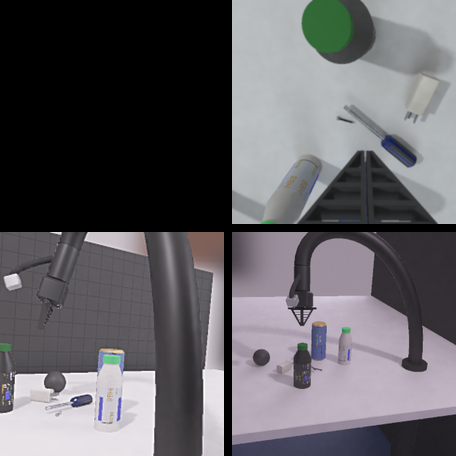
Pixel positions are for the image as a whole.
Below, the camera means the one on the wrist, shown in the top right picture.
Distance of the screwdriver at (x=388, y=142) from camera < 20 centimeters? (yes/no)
no
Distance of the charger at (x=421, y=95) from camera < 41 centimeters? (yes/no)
yes
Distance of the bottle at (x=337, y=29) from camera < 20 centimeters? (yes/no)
yes
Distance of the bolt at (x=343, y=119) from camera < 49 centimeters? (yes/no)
yes
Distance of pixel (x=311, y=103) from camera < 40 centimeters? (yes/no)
yes
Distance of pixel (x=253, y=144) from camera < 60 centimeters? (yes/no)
yes
